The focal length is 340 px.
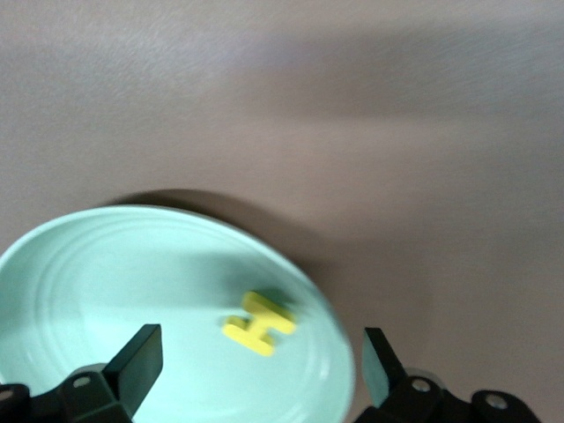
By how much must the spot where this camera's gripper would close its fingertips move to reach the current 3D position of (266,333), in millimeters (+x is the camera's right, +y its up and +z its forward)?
(0, -6, 31)

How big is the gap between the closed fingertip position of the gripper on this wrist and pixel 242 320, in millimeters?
31

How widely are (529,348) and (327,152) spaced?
0.547 ft

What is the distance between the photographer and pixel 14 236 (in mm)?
186

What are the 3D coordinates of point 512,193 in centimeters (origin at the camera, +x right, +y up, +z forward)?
(10.8, 1.0, 16.0)

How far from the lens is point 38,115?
158mm

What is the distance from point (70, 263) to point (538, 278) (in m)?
0.250

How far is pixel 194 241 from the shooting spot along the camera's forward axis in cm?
17.5

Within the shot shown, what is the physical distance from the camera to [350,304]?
191 mm

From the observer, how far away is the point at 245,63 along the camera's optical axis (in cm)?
14.4

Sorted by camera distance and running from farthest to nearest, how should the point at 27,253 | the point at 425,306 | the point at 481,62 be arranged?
the point at 425,306 → the point at 27,253 → the point at 481,62

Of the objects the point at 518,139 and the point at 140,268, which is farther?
the point at 140,268

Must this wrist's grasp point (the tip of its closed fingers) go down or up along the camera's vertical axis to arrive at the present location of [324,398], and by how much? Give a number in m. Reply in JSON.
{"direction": "down", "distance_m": 0.044}

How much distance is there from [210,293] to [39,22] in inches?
5.75

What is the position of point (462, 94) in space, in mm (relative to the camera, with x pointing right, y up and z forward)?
(75, 51, 144)

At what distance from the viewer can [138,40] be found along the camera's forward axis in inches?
5.60

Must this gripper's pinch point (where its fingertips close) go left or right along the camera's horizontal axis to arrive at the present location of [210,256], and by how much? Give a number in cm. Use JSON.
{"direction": "left", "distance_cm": 2.9}

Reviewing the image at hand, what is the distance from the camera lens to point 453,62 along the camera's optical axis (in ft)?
0.457

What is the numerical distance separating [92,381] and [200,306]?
0.089m

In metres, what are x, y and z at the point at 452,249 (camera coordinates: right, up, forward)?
(0.086, -0.018, 0.174)

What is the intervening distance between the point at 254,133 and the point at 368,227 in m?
0.073

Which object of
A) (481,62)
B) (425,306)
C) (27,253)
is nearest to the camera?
(481,62)

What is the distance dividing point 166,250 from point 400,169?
12.4 cm

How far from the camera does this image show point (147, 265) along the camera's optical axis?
0.605 ft

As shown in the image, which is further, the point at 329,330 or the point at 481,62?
the point at 329,330

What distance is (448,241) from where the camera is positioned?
17.2 centimetres
